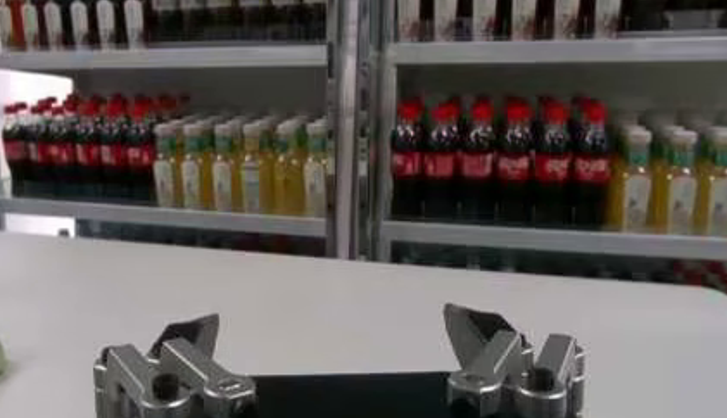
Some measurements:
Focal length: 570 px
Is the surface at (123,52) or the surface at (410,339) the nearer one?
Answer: the surface at (410,339)
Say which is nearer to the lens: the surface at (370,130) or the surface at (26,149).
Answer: the surface at (370,130)
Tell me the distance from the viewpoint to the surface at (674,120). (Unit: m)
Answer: 1.25 m
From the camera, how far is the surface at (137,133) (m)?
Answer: 1.29 m
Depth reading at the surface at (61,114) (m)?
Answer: 1.34 m
